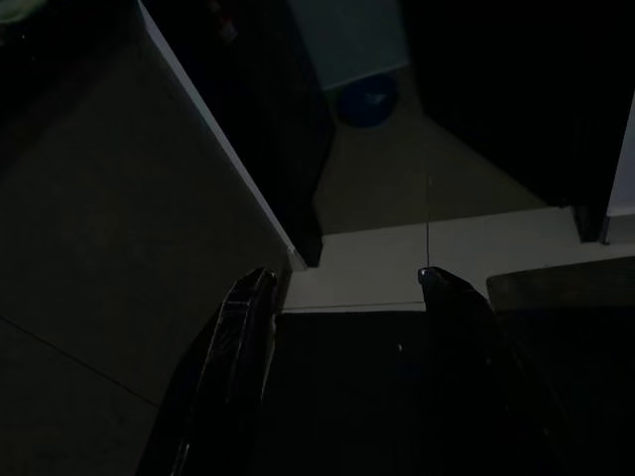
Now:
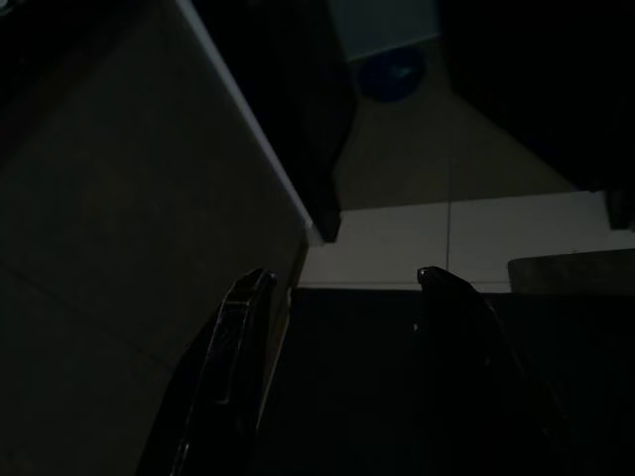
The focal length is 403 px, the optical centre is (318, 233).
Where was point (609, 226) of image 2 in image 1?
[579, 240]
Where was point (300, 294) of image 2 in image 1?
[285, 319]
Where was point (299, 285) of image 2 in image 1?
[283, 310]
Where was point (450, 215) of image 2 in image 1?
[429, 235]
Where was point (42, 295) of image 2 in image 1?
[20, 333]
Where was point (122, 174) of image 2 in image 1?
[101, 208]
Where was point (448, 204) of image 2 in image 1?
[427, 224]
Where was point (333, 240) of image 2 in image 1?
[316, 264]
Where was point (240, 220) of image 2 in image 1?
[222, 249]
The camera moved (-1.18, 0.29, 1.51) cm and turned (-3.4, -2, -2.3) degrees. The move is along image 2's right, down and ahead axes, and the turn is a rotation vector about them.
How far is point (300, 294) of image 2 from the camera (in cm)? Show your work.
Match in image 1: (285, 319)
Lens distortion: small
Without the rotation = (285, 319) rotated by (3.4, 2, 2.3) degrees = (297, 293)
Disparity in x = 297 - 300 = -3 px, too small to triangulate
Depth by eye ≈ 106.2 cm
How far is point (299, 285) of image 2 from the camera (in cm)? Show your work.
Match in image 1: (283, 310)
Lens distortion: small
Without the rotation = (283, 310) rotated by (3.4, 2, 2.3) degrees = (295, 284)
Disparity in x = 295 - 299 = -4 px, too small to triangulate
Depth by eye ≈ 108.4 cm
